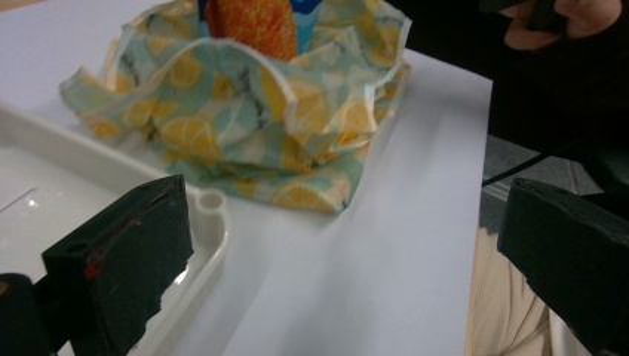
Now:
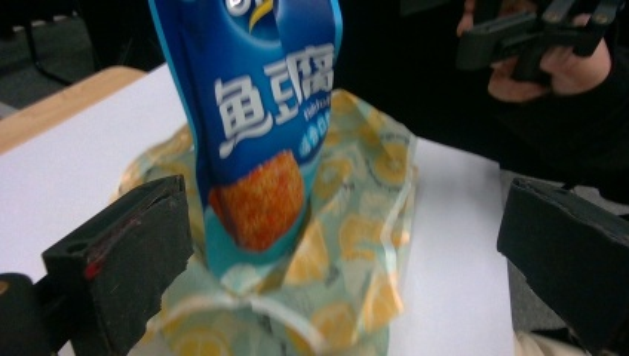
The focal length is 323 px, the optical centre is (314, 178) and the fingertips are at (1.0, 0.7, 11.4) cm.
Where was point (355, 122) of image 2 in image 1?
[354, 9]
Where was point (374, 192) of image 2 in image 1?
[364, 68]
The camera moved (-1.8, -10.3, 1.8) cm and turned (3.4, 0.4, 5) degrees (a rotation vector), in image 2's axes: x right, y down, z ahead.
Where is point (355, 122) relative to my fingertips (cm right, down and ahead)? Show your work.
Match in image 1: (354, 9)
Lens distortion: small
Corrected for the turn = (354, 9) rotated by (-3.4, -0.4, -5) degrees = (337, 30)
Disparity in y = 30 - 122 = -92 px
Pixels from centre = 30 - 178 = -148 px
Depth = (focal length * move down - pixels from centre * move ahead) / disparity = (323 * (-10.3) - (-148) * 1.8) / (-92) = (-3326.9 - (-266.4)) / (-92) = -3060.5 / (-92) = 33.3 cm
Right of the camera = (x - centre x) * depth / focal length = (355 - 314) * 33.3 / 323 = 4.2 cm
Down from the camera = (y - centre y) * depth / focal length = (122 - 178) * 33.3 / 323 = -5.8 cm
Offset = (right, down, depth) - fingertips = (4.2, -5.8, 33.3) - (1.0, 0.7, 11.4) = (3.2, -6.5, 21.9) cm
Would the fingertips close on that exact spot? no
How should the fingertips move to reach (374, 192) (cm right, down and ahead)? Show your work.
Match in image 1: (364, 68)
Lens distortion: small
Corrected for the turn = (364, 68) rotated by (-3.4, -0.4, -5) degrees = (352, 85)
Disparity in y = 85 - 192 = -107 px
Pixels from centre = 85 - 178 = -93 px
Depth = (focal length * move down - pixels from centre * move ahead) / disparity = (323 * (-10.3) - (-93) * 1.8) / (-107) = (-3326.9 - (-167.4)) / (-107) = -3159.5 / (-107) = 29.5 cm
Right of the camera = (x - centre x) * depth / focal length = (374 - 314) * 29.5 / 323 = 5.5 cm
Down from the camera = (y - centre y) * depth / focal length = (192 - 178) * 29.5 / 323 = 1.3 cm
Offset = (right, down, depth) - fingertips = (5.5, 1.3, 29.5) - (1.0, 0.7, 11.4) = (4.5, 0.6, 18.1) cm
Would the fingertips close on that exact spot? no
